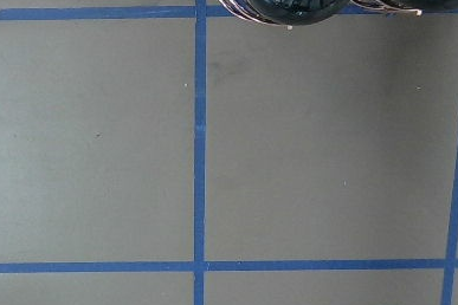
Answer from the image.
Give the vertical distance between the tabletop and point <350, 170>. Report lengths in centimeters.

Around 0.0cm.

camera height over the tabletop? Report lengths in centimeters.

Around 48.1cm.

